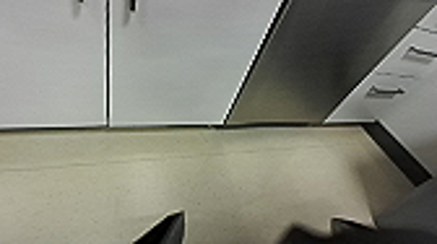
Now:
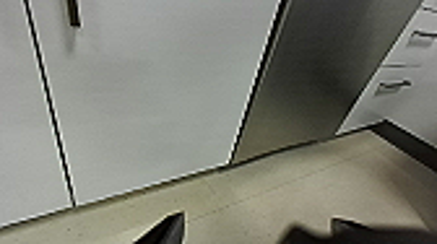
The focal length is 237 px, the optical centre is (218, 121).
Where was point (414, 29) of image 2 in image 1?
[411, 45]
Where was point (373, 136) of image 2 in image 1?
[362, 132]
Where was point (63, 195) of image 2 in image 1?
[101, 115]
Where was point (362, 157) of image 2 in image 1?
[343, 147]
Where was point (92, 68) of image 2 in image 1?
[137, 34]
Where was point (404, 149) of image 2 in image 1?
[385, 150]
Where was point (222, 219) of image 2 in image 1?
[208, 161]
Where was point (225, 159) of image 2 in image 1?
[220, 119]
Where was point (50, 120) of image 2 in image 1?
[105, 63]
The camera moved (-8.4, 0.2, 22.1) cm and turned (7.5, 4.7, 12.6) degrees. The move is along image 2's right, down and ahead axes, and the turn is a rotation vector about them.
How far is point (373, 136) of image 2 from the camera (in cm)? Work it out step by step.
Match in image 1: (362, 132)
Lens distortion: small
With the camera's turn undone = (362, 132) rotated by (-7.5, -4.7, -12.6) degrees = (340, 133)
Shift in x = 340 − 373 = -33 px
Pixels from centre = 340 − 218 = 122 px
Depth = (focal length × move right − pixels from centre × move ahead) ÷ shift = (237 × (-8.4) − 122 × 22.1) ÷ (-33) = (-1990.8 − 2696.2) ÷ (-33) = -4687 ÷ (-33) = 142.0 cm
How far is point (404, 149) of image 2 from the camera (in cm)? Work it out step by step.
Match in image 1: (385, 150)
Lens distortion: small
With the camera's turn undone = (385, 150) rotated by (-7.5, -4.7, -12.6) degrees = (365, 145)
Shift in x = 365 − 404 = -39 px
Pixels from centre = 365 − 218 = 147 px
Depth = (focal length × move right − pixels from centre × move ahead) ÷ shift = (237 × (-8.4) − 147 × 22.1) ÷ (-39) = (-1990.8 − 3248.7) ÷ (-39) = -5239.5 ÷ (-39) = 134.3 cm
